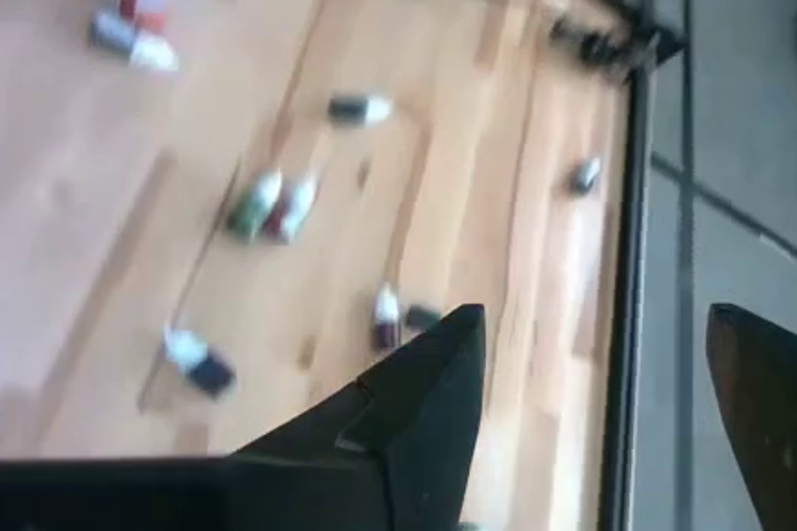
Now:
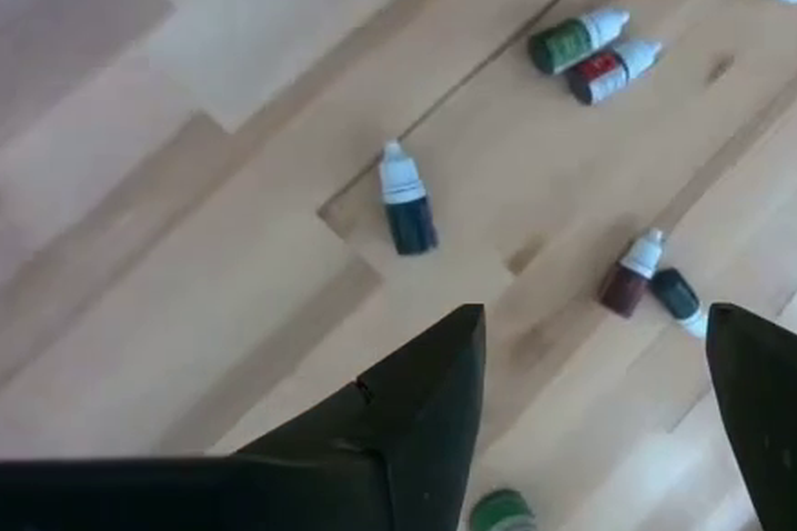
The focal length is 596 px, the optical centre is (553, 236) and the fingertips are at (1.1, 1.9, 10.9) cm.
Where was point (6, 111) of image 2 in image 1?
out of view
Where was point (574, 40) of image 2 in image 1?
[255, 207]
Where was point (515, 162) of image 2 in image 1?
[263, 298]
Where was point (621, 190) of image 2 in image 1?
[346, 277]
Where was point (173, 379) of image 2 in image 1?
out of view
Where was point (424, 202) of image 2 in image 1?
[214, 354]
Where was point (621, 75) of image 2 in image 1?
[299, 211]
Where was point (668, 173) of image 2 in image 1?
[372, 251]
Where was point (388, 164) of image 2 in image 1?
[173, 344]
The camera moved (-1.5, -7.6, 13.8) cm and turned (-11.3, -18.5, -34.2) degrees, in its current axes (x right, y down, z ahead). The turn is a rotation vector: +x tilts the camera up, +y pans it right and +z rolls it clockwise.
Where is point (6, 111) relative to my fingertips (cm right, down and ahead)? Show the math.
Match in image 1: out of view, so can't triangulate
Estimated depth: about 20.2 cm
Right of the camera: about -18.8 cm
Down from the camera: about -4.3 cm
Offset = (right, down, depth) - fingertips = (-18.8, -4.3, 20.2) - (1.1, 1.9, 10.9) = (-19.9, -6.2, 9.3) cm
Between the fingers? no
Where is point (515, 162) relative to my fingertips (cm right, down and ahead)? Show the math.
Match in image 1: (263, 298)
Lens distortion: small
Without the rotation = (263, 298) rotated by (11.3, 18.5, 34.2) degrees = (509, 78)
Parallax in y = 78 - 162 = -84 px
Pixels from centre = 78 - 236 = -158 px
Depth = (focal length * move down - pixels from centre * move ahead) / parallax = (596 * (-7.6) - (-158) * 13.8) / (-84) = (-4529.6 - (-2180.4)) / (-84) = -2349.2 / (-84) = 28.0 cm
Right of the camera = (x - centre x) * depth / focal length = (515 - 553) * 28.0 / 596 = -1.8 cm
Down from the camera = (y - centre y) * depth / focal length = (162 - 236) * 28.0 / 596 = -3.5 cm
Offset = (right, down, depth) - fingertips = (-1.8, -3.5, 28.0) - (1.1, 1.9, 10.9) = (-2.9, -5.4, 17.1) cm
Between the fingers? no
